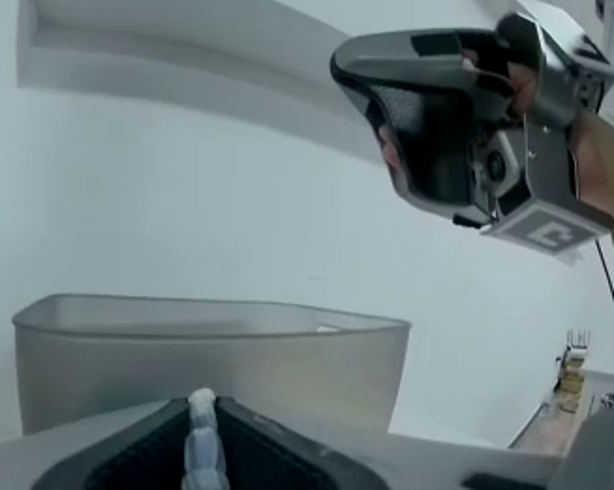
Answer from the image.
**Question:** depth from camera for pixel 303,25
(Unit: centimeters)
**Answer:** 45.0 cm

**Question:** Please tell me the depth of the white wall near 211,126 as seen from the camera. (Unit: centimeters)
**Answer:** 46.3 cm

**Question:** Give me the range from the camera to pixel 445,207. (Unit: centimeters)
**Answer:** 19.8 cm

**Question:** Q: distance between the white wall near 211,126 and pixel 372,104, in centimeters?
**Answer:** 35.8 cm

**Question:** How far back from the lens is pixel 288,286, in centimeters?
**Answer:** 52.6 cm

